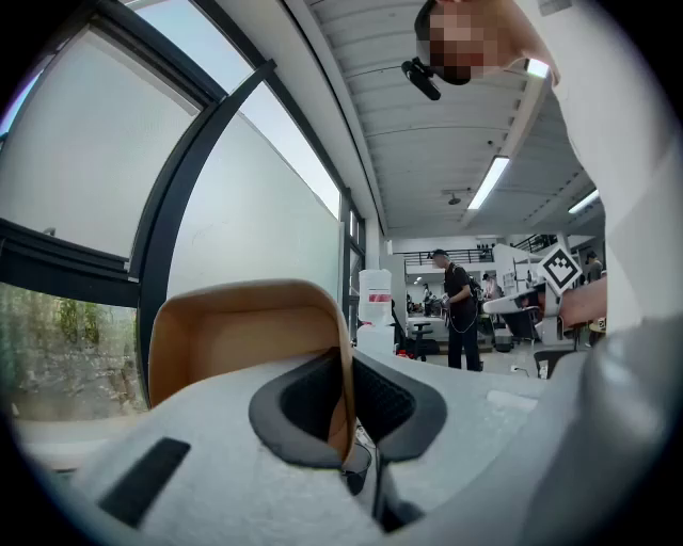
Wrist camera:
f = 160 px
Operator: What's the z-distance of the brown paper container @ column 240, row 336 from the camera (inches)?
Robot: Roughly 5.3 inches.
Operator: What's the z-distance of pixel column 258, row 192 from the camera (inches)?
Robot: Roughly 31.5 inches.
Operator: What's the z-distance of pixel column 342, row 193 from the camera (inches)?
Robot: Roughly 85.0 inches.
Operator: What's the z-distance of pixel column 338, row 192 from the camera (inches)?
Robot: Roughly 83.7 inches.
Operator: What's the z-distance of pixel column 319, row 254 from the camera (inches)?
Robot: Roughly 58.7 inches.
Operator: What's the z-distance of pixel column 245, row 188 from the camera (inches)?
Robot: Roughly 28.2 inches.
